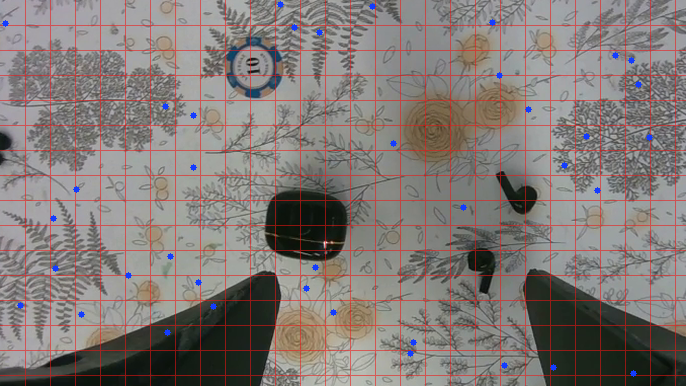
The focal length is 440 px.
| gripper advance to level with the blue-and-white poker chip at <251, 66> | 19 cm |
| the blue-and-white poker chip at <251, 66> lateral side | left |
